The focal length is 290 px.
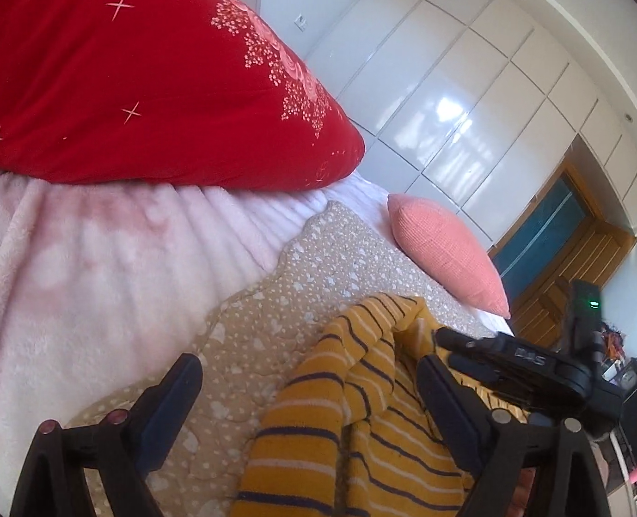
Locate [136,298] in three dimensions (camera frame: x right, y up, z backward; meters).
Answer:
(-0.129, -0.027, -0.171)

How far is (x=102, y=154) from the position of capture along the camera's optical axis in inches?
7.58

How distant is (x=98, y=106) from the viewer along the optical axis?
153 mm

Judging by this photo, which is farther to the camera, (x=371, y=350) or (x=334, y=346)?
(x=371, y=350)

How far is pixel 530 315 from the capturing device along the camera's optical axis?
8.193ft

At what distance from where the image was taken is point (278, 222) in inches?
15.82

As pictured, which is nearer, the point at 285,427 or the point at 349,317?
the point at 285,427

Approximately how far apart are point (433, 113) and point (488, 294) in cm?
178.4

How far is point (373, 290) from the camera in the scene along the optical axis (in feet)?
1.377

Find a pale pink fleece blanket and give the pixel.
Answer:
(59, 267)

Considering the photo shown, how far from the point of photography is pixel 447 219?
66.2 centimetres

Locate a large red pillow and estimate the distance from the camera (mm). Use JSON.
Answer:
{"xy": [128, 72], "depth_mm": 149}

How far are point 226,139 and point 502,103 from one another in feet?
7.734

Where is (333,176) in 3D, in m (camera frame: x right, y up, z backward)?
(0.033, 0.174, -0.586)

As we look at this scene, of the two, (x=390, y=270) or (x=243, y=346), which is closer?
(x=243, y=346)

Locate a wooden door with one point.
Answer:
[576, 261]

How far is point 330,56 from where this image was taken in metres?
1.889

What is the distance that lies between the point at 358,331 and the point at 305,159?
0.266 m

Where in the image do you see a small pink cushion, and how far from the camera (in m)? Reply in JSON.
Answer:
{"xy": [447, 253], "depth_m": 0.631}

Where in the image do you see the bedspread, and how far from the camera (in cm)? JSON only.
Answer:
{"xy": [239, 337], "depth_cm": 19.6}

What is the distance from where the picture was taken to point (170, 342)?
0.162 meters

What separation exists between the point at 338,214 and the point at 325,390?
0.432m
